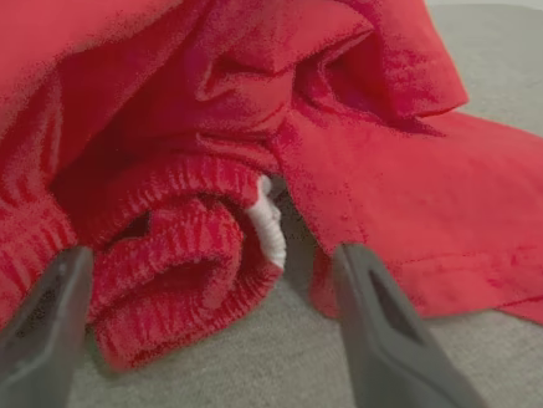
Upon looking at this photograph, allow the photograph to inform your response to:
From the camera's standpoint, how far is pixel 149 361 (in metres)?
0.15

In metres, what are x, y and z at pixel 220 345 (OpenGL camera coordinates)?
(-0.014, -0.039, -0.162)

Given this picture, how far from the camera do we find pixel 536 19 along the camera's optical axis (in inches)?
21.51

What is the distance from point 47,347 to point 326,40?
5.19 inches

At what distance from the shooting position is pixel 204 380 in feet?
0.50

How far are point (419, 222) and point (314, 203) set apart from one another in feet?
0.12

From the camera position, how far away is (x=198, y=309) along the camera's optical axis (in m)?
0.14

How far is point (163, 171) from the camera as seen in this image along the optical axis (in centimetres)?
14.9

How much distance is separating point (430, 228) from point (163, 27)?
109 mm

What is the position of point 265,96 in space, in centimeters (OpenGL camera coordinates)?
(-0.2, 2.8, -16.0)

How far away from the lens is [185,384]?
14.9 centimetres

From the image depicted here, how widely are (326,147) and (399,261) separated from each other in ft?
0.13

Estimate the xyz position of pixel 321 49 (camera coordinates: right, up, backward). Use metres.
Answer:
(0.014, 0.046, -0.185)

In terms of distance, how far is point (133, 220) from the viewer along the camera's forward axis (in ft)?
0.48

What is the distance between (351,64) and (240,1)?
89 millimetres

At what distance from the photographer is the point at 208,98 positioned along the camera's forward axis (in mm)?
147

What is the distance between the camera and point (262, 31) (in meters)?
0.15

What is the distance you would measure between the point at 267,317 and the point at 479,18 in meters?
0.41
